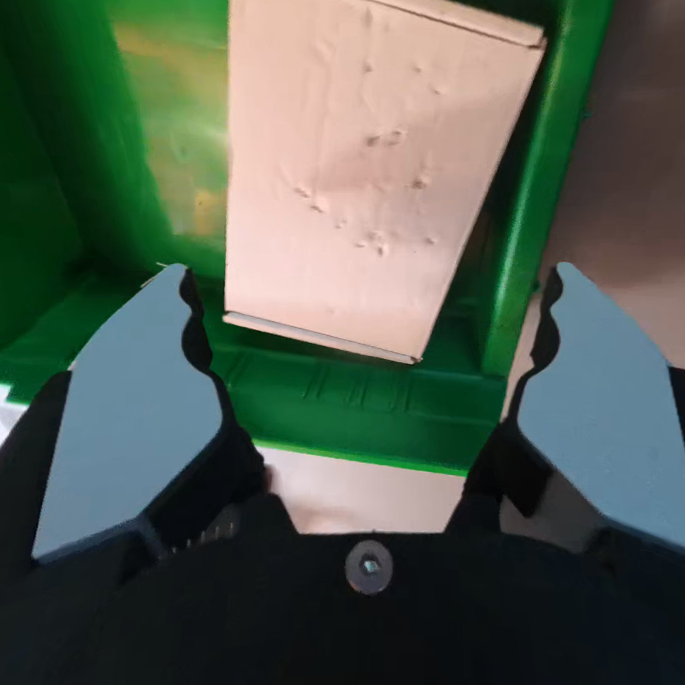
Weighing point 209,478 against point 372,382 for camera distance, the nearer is point 209,478.
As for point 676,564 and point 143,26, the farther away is point 143,26.
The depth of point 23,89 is 220 mm.
